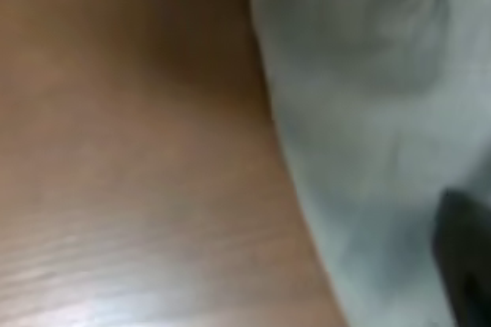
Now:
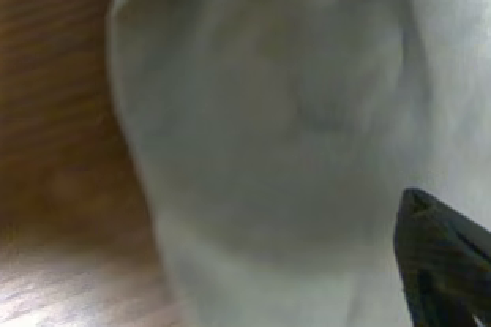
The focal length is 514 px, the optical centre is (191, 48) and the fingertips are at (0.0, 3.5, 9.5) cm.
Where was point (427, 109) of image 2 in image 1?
[446, 27]
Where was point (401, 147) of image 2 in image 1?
[428, 48]
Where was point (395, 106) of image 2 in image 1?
[427, 24]
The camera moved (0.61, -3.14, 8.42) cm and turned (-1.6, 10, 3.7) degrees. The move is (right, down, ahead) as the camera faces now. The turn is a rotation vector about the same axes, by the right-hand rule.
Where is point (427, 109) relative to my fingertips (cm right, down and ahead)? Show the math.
Match in image 1: (446, 27)
Lens distortion: small
Corrected for the turn = (446, 27) rotated by (1.6, -10, -3.7) degrees = (340, 2)
Parallax in y = 2 - 109 = -107 px
Pixels from centre = 2 - 48 = -46 px
Depth = (focal length * move down - pixels from centre * move ahead) / parallax = (514 * (-3.14) - (-46) * 8.42) / (-107) = (-1613.96 - (-387.32)) / (-107) = -1226.64 / (-107) = 11.5 cm
Right of the camera = (x - centre x) * depth / focal length = (427 - 191) * 11.5 / 514 = 5.3 cm
Down from the camera = (y - centre y) * depth / focal length = (109 - 48) * 11.5 / 514 = 1.4 cm
From the fingertips = (right, down, depth) - fingertips = (5.3, 1.4, 11.5) - (0.0, 3.5, 9.5) = (5.3, -2.1, 2.0) cm
Is that point where the fingertips would close? no
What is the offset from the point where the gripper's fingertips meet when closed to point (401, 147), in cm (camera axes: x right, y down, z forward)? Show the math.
Match in image 1: (428, 48)
Lens distortion: small
Corrected for the turn = (428, 48) rotated by (1.6, -10, -3.7) degrees = (326, 22)
Parallax in y = 22 - 147 = -125 px
Pixels from centre = 22 - 48 = -26 px
Depth = (focal length * move down - pixels from centre * move ahead) / parallax = (514 * (-3.14) - (-26) * 8.42) / (-125) = (-1613.96 - (-218.92)) / (-125) = -1395.04 / (-125) = 11.2 cm
Right of the camera = (x - centre x) * depth / focal length = (401 - 191) * 11.2 / 514 = 4.6 cm
Down from the camera = (y - centre y) * depth / focal length = (147 - 48) * 11.2 / 514 = 2.2 cm
From the fingertips = (right, down, depth) - fingertips = (4.6, 2.2, 11.2) - (0.0, 3.5, 9.5) = (4.6, -1.3, 1.7) cm
Is that point where the fingertips would close? no
